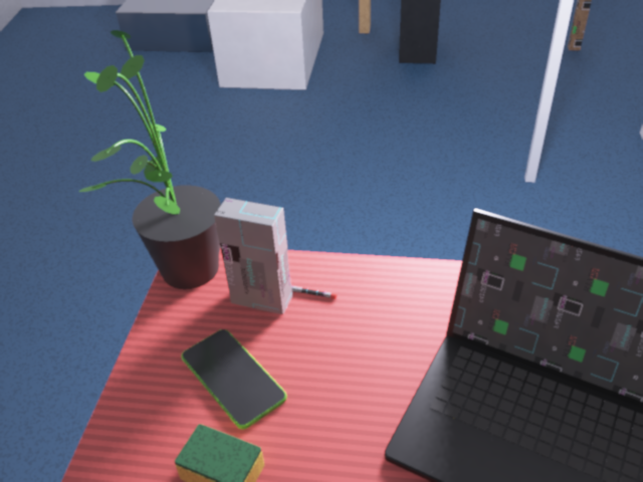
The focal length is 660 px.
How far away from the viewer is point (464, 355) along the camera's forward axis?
2.949 ft

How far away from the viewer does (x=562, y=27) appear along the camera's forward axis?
2222 mm

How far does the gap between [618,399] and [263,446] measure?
450 mm

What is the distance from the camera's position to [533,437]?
804 millimetres

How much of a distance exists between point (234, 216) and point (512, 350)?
1.354 ft

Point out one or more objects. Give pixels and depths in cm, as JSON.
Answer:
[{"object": "laptop", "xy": [532, 365], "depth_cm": 88.0}, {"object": "sponge", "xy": [218, 458], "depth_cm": 77.0}, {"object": "pencil", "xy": [313, 292], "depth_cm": 100.7}, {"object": "phone", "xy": [234, 379], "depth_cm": 89.2}]

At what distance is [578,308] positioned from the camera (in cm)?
82.0

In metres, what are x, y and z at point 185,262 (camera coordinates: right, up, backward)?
(-0.201, -0.032, -0.982)

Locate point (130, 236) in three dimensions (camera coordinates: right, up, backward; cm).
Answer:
(-72.3, 1.7, -251.1)

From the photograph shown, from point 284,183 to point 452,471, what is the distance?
2031 millimetres

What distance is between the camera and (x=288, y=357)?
925 millimetres

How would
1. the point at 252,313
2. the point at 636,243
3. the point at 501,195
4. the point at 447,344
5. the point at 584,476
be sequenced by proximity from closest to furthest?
the point at 584,476
the point at 447,344
the point at 252,313
the point at 636,243
the point at 501,195

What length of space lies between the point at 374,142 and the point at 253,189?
59.6 cm

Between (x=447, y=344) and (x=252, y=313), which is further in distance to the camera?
(x=252, y=313)

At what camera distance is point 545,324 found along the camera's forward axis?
33.45 inches

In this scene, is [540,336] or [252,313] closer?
[540,336]

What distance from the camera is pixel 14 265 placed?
95.16 inches

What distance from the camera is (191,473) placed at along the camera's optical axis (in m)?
0.768
